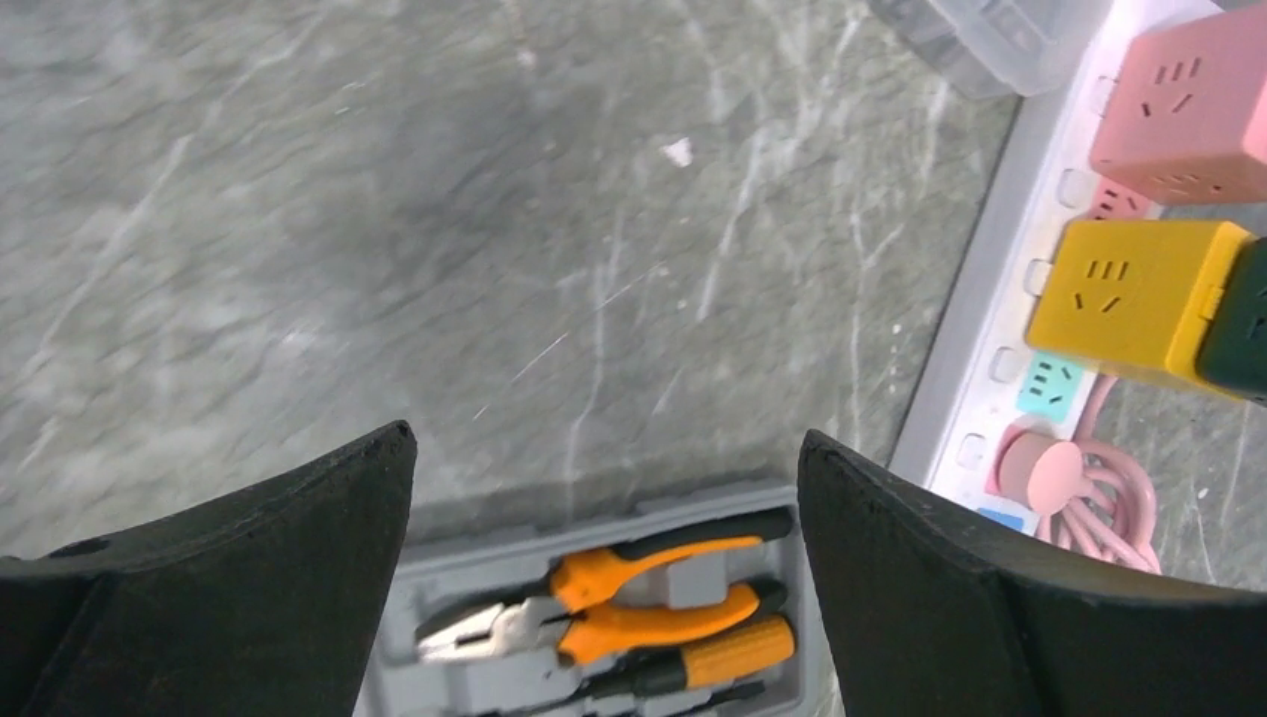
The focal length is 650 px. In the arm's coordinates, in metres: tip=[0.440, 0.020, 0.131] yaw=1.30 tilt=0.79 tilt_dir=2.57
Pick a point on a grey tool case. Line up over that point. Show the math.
Grey tool case: pixel (450, 571)
Going straight down, the gripper lands at: (535, 367)
Offset right in the picture ≈ -0.036 m
Offset up in the picture ≈ -0.076 m
Picture right, in the arm's axes = (cos(yaw), sin(yaw)) = (cos(1.30), sin(1.30)) = (0.267, 0.964)
Picture up, in the arm's axes = (-sin(yaw), cos(yaw)) = (-0.964, 0.267)
Move = offset right × picture right + offset up × picture up = -0.036 × (0.267, 0.964) + (-0.076) × (-0.964, 0.267) = (0.064, -0.055) m
Target = tip + move = (0.440, 0.020) + (0.064, -0.055) = (0.504, -0.035) m
Length of the move = √(0.064² + (-0.055)²) = 0.084 m
Lined up to begin with (within 0.02 m)? 0.084 ≥ 0.02, so no
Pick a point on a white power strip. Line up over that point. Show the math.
White power strip: pixel (983, 399)
Going straight down, the gripper lands at: (535, 367)
Offset right in the picture ≈ 0.200 m
Offset up in the picture ≈ -0.018 m
Picture right, in the arm's axes = (cos(yaw), sin(yaw)) = (cos(1.30), sin(1.30)) = (0.267, 0.964)
Picture up, in the arm's axes = (-sin(yaw), cos(yaw)) = (-0.964, 0.267)
Move = offset right × picture right + offset up × picture up = 0.200 × (0.267, 0.964) + (-0.018) × (-0.964, 0.267) = (0.071, 0.188) m
Target = tip + move = (0.440, 0.020) + (0.071, 0.188) = (0.511, 0.208) m
Length of the move = √(0.071² + 0.188²) = 0.201 m
Lined up to begin with (within 0.02 m)? 0.201 ≥ 0.02, so no
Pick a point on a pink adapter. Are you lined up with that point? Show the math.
Pink adapter: pixel (1181, 141)
Going straight down, the gripper lands at: (535, 367)
Offset right in the picture ≈ 0.246 m
Offset up in the picture ≈ 0.091 m
Picture right, in the arm's axes = (cos(yaw), sin(yaw)) = (cos(1.30), sin(1.30)) = (0.267, 0.964)
Picture up, in the arm's axes = (-sin(yaw), cos(yaw)) = (-0.964, 0.267)
Move = offset right × picture right + offset up × picture up = 0.246 × (0.267, 0.964) + 0.091 × (-0.964, 0.267) = (-0.022, 0.261) m
Target = tip + move = (0.440, 0.020) + (-0.022, 0.261) = (0.418, 0.281) m
Length of the move = √((-0.022)² + 0.261²) = 0.262 m
Lined up (within 0.02 m)? 0.262 ≥ 0.02, so no
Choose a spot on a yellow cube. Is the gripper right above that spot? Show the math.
Yellow cube: pixel (1137, 280)
Going straight down, the gripper lands at: (535, 367)
Offset right in the picture ≈ 0.229 m
Offset up in the picture ≈ 0.036 m
Picture right, in the arm's axes = (cos(yaw), sin(yaw)) = (cos(1.30), sin(1.30)) = (0.267, 0.964)
Picture up, in the arm's axes = (-sin(yaw), cos(yaw)) = (-0.964, 0.267)
Move = offset right × picture right + offset up × picture up = 0.229 × (0.267, 0.964) + 0.036 × (-0.964, 0.267) = (0.026, 0.230) m
Target = tip + move = (0.440, 0.020) + (0.026, 0.230) = (0.466, 0.250) m
Length of the move = √(0.026² + 0.230²) = 0.231 m
Lined up (within 0.02 m)? 0.231 ≥ 0.02, so no
